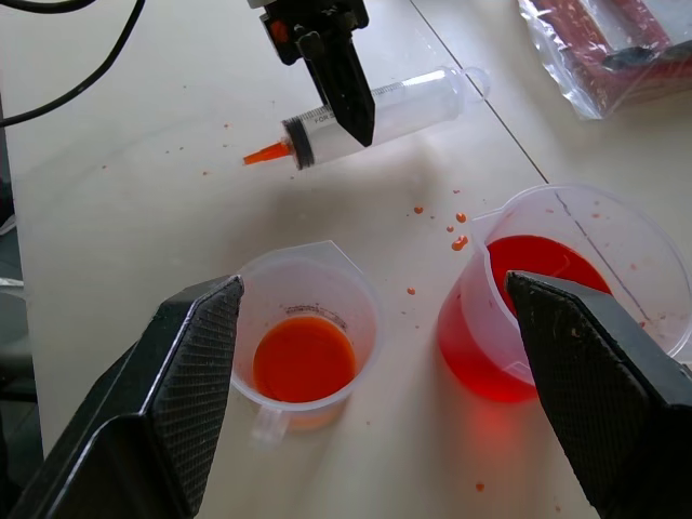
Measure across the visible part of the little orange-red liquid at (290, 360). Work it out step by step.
True size ≈ 5.9 cm
Opposite edges: (254, 360), (354, 360)
Apparent size = 354 − 254 = 100 px
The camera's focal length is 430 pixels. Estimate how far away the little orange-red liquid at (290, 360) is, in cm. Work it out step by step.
Depth = focal length × true size ÷ apparent size = 430 × 5.9 ÷ 100 = 25.4 cm
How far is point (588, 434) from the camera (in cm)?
7.0
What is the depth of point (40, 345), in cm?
26.4
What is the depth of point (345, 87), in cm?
25.4
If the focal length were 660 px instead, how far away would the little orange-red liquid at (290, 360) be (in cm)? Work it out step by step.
Depth = focal length × true size ÷ apparent size = 660 × 5.9 ÷ 100 = 38.9 cm
